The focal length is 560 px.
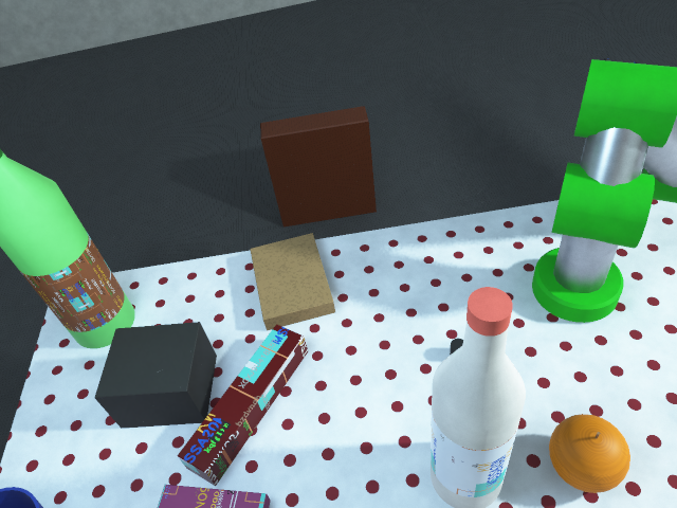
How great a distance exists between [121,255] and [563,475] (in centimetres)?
189.9

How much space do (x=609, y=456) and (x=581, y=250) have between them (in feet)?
0.764

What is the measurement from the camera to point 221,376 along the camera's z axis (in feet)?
2.374

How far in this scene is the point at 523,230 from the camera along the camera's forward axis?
0.837m

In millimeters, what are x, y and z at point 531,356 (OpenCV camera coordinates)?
(238, 126, 694)

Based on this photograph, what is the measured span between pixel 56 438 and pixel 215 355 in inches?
8.35

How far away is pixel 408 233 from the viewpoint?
859 mm

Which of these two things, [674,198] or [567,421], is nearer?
[567,421]

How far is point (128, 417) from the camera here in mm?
668

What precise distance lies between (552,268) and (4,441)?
1.644m

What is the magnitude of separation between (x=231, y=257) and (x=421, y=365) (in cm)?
34.2

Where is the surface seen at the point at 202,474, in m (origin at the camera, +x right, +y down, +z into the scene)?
(-0.149, 0.242, 0.617)

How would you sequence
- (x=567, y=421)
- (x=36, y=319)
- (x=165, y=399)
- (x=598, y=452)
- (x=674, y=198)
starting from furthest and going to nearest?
(x=36, y=319), (x=674, y=198), (x=165, y=399), (x=567, y=421), (x=598, y=452)

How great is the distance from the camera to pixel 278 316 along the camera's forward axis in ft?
2.456

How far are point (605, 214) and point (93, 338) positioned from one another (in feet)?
2.148

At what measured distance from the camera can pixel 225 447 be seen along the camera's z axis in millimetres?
619

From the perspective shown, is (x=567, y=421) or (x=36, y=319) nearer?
(x=567, y=421)

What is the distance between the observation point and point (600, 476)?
0.537 meters

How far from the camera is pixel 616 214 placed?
0.598m

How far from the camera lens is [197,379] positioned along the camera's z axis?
0.661 metres

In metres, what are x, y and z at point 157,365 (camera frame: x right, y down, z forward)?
(-0.210, 0.129, 0.651)

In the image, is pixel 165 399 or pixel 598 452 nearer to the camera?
pixel 598 452

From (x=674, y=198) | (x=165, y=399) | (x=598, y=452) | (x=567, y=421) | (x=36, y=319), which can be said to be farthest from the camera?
(x=36, y=319)
